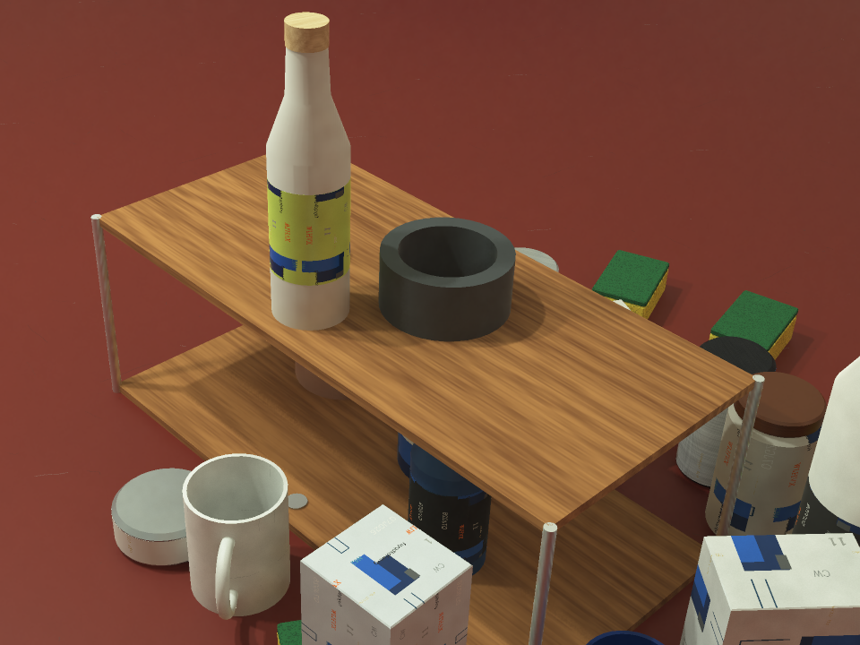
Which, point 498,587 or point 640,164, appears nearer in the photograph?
point 498,587

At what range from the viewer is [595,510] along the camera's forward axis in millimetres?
1055

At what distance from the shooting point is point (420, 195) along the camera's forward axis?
1.515 m

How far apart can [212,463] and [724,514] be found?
15.77 inches

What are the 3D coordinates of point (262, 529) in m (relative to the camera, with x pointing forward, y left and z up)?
(0.912, 0.121, -0.151)

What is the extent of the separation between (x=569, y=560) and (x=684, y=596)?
0.094 m

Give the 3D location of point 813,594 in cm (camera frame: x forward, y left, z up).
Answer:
(77.3, -23.6, -16.7)

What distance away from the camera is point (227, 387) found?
1174 millimetres

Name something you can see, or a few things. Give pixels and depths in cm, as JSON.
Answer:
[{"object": "sponge", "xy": [633, 281], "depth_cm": 130.7}, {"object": "coin", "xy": [296, 501], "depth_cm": 104.6}]

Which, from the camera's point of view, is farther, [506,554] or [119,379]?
[119,379]

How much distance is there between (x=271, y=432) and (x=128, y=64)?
876 millimetres

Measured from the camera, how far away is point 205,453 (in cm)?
109.4

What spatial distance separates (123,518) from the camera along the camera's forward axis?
0.985m

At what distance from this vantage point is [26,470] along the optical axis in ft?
3.536

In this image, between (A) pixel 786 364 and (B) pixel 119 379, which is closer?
(B) pixel 119 379

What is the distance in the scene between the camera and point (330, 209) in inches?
35.10

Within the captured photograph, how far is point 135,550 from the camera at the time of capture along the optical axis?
3.222 feet

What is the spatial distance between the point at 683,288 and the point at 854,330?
0.182 metres
